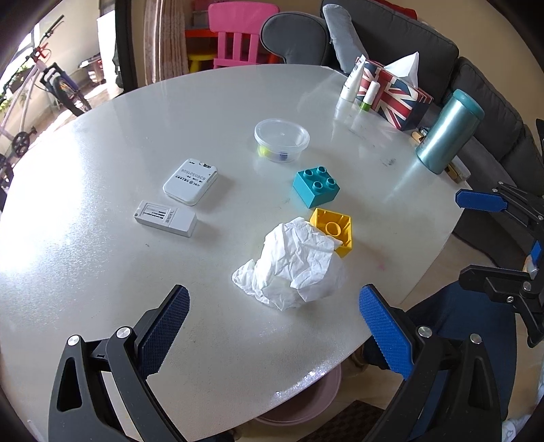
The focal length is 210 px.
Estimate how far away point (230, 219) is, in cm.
17.6
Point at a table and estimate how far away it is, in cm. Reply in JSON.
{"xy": [102, 272], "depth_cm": 13.1}
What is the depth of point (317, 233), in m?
0.143
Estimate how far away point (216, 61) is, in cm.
84.1
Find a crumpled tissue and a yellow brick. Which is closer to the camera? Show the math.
Crumpled tissue: at (292, 269), depth ≈ 13.0 cm
Yellow brick: at (335, 231), depth ≈ 16.4 cm
Comparison: 13.0 < 16.4
Closer: crumpled tissue
